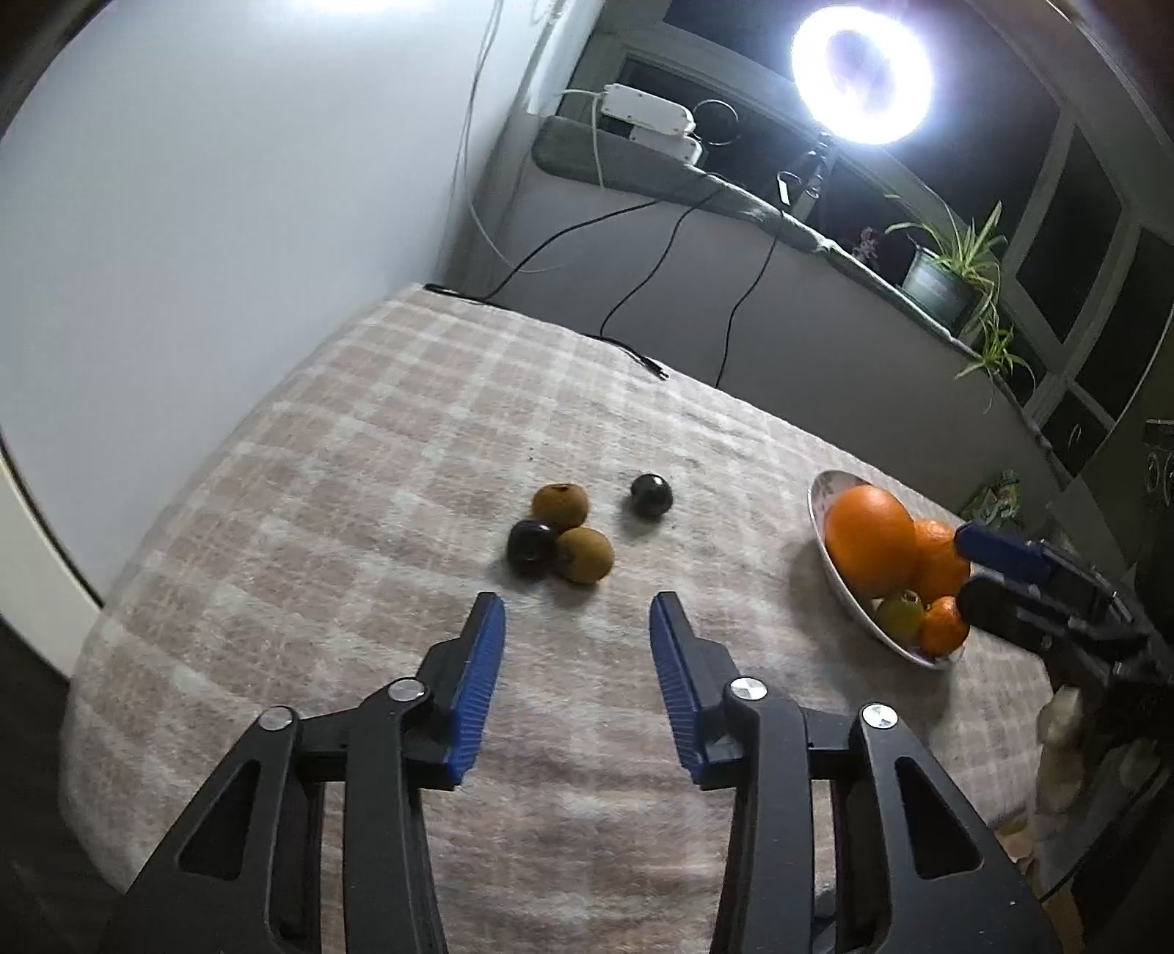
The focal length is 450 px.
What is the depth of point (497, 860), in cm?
10.6
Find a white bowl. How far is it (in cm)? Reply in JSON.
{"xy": [844, 580], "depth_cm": 24.0}
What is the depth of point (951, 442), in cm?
69.1
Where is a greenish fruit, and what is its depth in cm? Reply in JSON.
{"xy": [901, 615], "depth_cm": 21.3}
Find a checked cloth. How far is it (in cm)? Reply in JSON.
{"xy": [382, 456], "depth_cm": 21.3}
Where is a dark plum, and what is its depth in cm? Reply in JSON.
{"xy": [530, 547], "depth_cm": 18.9}
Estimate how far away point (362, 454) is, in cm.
20.9
